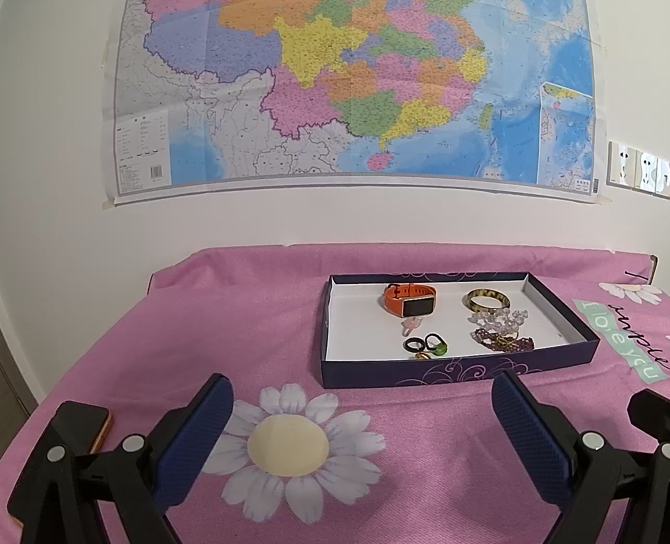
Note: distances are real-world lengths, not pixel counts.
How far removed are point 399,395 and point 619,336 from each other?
12.38 inches

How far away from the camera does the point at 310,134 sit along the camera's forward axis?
0.46 metres

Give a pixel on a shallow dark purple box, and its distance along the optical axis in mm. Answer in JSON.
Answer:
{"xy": [458, 370], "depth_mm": 264}

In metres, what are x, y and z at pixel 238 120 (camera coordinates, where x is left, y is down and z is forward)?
(0.158, -0.242, 0.459)

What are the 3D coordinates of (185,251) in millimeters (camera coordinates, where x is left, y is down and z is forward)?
(277, -39, 548)

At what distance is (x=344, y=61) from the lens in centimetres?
41.5

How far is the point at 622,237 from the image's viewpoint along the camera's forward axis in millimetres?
477

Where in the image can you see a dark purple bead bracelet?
(504, 342)

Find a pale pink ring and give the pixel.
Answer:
[410,326]

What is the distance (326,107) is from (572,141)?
43.5 cm

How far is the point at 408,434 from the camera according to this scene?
222 millimetres

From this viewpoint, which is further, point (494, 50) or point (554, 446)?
point (494, 50)

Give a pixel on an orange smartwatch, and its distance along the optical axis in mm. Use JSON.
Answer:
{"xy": [410, 300], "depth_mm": 371}

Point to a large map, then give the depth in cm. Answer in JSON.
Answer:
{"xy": [359, 67], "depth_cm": 41.7}

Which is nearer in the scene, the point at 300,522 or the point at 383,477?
the point at 300,522

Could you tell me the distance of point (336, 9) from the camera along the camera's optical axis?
379 millimetres

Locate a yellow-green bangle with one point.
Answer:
(487,302)

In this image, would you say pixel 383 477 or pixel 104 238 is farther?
pixel 104 238

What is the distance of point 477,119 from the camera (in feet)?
1.42

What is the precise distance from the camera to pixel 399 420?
237mm

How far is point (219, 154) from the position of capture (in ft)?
1.58

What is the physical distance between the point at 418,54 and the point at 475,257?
34.5 centimetres

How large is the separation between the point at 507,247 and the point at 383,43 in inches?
15.61
